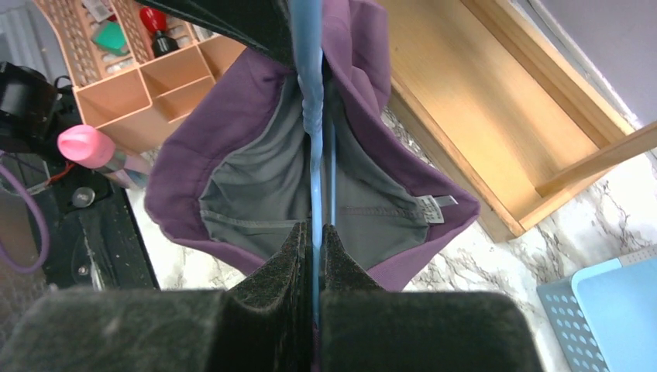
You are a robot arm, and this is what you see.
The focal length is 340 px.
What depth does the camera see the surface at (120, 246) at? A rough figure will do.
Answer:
45 cm
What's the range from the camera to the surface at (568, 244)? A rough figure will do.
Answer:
46 cm
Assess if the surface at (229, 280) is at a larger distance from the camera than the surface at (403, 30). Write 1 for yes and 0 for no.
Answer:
0
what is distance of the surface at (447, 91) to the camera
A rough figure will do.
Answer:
52 cm
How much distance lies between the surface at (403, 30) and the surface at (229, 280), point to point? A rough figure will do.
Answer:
47 cm
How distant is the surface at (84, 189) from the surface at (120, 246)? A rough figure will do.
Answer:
10 cm
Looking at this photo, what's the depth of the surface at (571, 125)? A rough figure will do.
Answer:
50 cm
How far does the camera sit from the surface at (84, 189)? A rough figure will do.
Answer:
47 cm
